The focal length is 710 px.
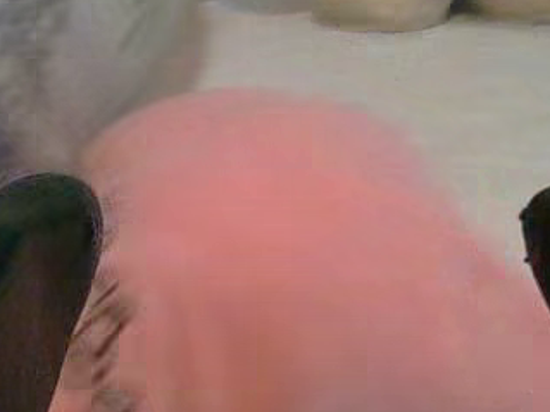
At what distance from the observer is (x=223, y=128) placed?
38.7 cm

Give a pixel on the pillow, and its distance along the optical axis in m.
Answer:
[309,316], 0.256 m

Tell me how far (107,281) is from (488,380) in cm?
14.3

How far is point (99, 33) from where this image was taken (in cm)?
56.5

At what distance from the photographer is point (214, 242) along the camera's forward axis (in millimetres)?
280

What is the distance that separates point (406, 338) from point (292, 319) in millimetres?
41

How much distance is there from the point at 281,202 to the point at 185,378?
0.301 ft

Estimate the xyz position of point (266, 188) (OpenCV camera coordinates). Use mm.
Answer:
(-4, -8, 317)

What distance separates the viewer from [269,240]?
0.280m

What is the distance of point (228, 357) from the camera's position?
248 millimetres

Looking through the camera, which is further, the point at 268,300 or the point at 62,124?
the point at 62,124

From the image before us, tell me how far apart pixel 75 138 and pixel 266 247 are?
25.1 cm

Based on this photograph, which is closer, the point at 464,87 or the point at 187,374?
the point at 187,374

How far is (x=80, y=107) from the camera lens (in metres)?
0.501

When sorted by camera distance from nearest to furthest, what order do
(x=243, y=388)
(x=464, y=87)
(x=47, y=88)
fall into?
(x=243, y=388) → (x=47, y=88) → (x=464, y=87)

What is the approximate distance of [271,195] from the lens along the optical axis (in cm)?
31.2

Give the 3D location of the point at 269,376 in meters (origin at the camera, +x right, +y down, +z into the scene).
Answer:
(-0.002, 0.057, 0.245)

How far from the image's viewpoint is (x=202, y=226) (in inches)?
11.34
